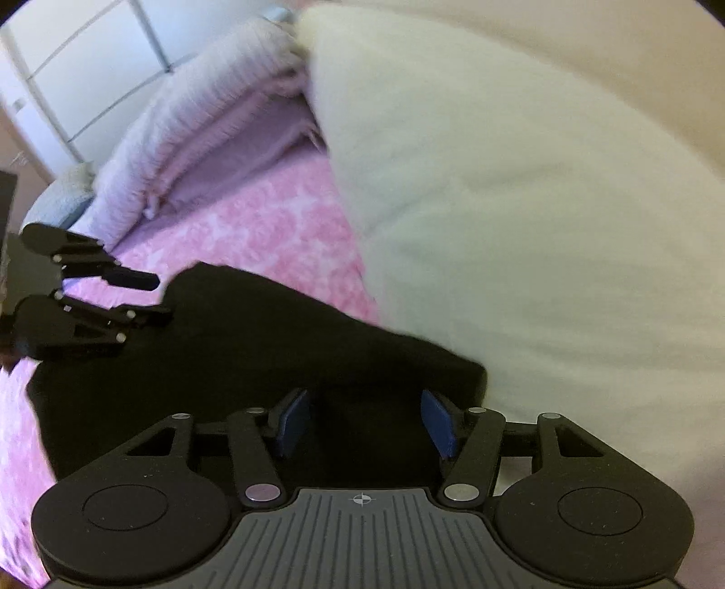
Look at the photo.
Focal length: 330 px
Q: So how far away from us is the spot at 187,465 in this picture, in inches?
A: 2.5 in.
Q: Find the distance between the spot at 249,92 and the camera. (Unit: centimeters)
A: 56.7 cm.
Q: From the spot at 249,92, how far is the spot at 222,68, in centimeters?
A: 8.5 cm.
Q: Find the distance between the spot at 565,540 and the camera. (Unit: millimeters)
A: 37 mm.
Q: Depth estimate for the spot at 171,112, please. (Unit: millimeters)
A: 549 mm.
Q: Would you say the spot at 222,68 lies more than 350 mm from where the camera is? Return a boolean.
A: True
